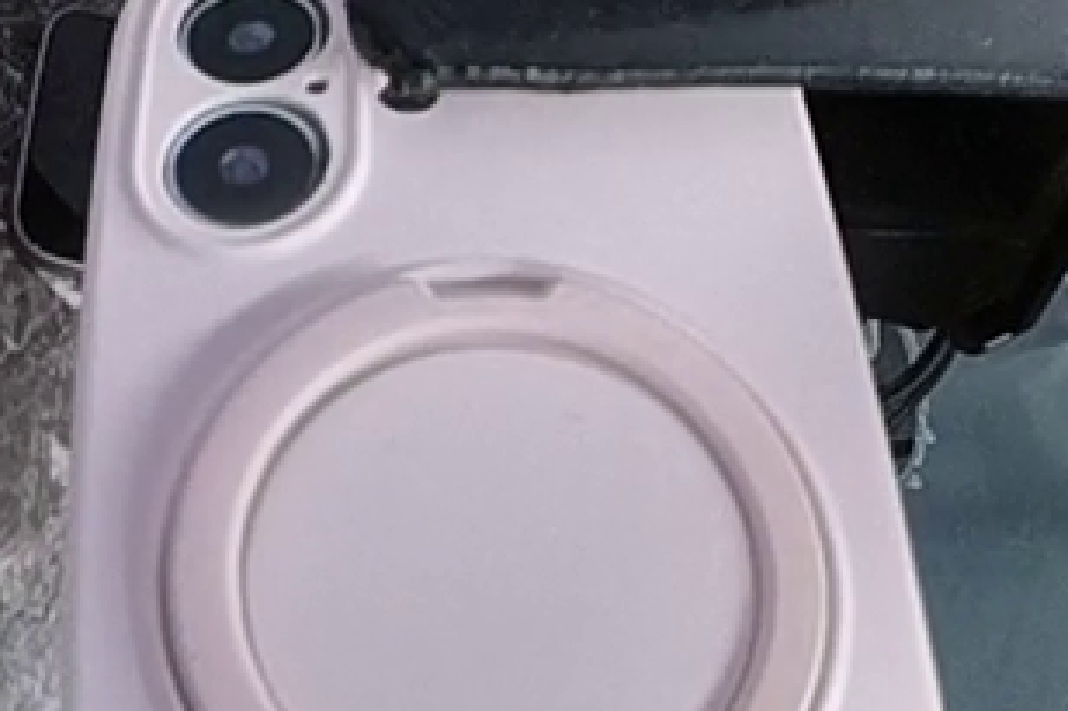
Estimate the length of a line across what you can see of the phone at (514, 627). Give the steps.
Actual size ≈ 7.2 cm
Opposite edges: (71, 627), (924, 627)
Apparent size = 924 - 71 = 853 px
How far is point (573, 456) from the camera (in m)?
0.101
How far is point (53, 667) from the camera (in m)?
0.248
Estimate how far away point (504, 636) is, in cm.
9.5
